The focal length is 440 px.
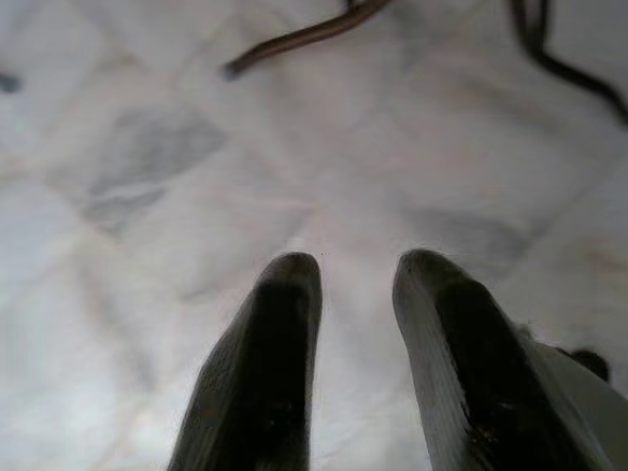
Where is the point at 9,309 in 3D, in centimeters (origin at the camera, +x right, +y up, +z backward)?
(-52.0, -12.6, -75.0)

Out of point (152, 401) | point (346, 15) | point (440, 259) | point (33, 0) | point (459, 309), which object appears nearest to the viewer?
point (459, 309)

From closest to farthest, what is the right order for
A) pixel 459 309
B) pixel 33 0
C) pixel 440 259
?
pixel 459 309, pixel 440 259, pixel 33 0

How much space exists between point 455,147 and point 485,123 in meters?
0.070

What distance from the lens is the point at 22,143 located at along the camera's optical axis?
0.782 meters

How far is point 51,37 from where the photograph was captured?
79.9cm

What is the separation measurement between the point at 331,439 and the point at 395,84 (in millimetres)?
585

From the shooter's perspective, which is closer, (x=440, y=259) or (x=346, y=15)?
(x=440, y=259)

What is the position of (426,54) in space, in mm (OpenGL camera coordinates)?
(198, 319, -759)

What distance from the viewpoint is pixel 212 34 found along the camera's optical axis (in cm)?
77.5

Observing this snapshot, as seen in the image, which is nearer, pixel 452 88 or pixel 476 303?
pixel 476 303

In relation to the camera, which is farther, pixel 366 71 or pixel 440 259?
pixel 366 71

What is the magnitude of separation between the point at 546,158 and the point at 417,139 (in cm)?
22.6

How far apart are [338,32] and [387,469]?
0.615 meters

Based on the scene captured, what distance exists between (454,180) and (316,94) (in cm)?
28.0

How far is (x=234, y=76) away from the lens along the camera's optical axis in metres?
0.764

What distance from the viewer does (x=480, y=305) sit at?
2.67 inches

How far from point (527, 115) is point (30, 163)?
87.7 cm

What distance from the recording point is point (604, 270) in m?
0.707

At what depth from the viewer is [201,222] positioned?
0.719m

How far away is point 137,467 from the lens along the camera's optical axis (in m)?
0.653

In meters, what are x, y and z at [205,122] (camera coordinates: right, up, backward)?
(-0.186, 0.196, -0.757)

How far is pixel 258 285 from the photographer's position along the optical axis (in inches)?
3.13
